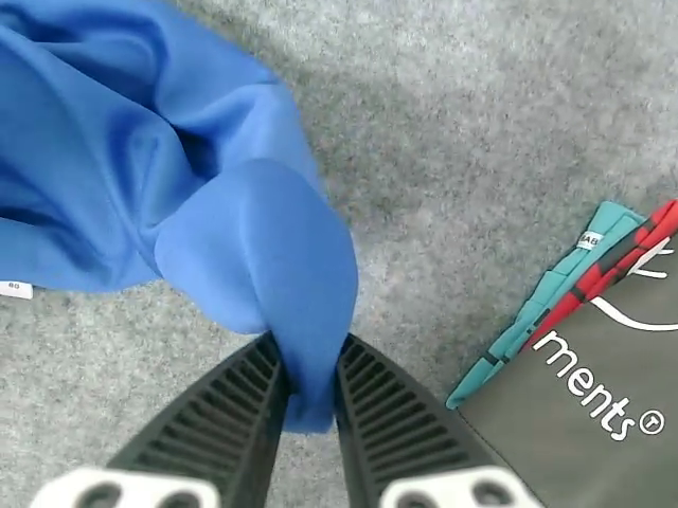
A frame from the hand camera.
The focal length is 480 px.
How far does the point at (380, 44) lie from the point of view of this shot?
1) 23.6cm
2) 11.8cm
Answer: 1)
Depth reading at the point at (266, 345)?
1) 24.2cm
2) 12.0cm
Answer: 2)
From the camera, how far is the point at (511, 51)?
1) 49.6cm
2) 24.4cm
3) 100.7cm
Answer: 2)
